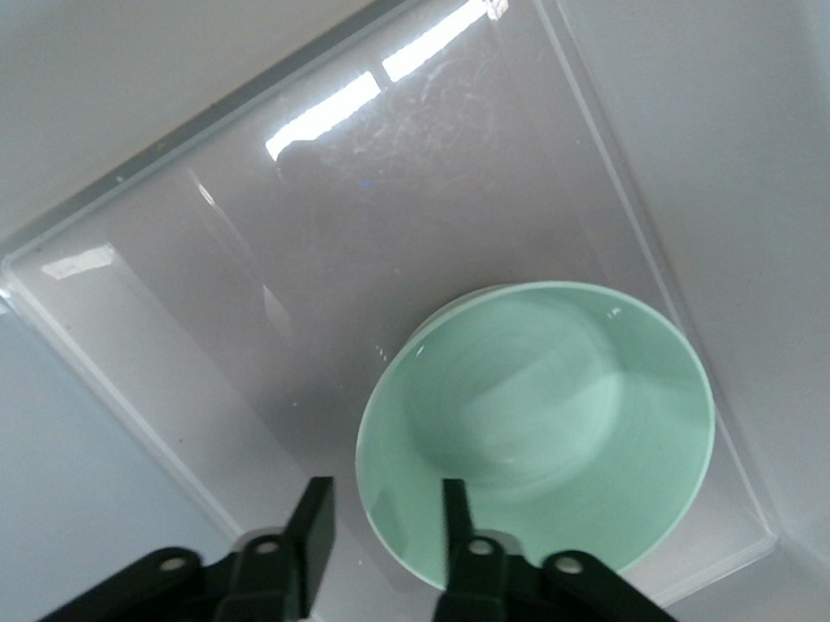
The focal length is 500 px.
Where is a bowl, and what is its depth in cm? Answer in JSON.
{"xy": [545, 420], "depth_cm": 21.3}
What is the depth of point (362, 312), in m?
0.19
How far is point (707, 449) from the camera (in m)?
0.17
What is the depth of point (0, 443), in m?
0.19
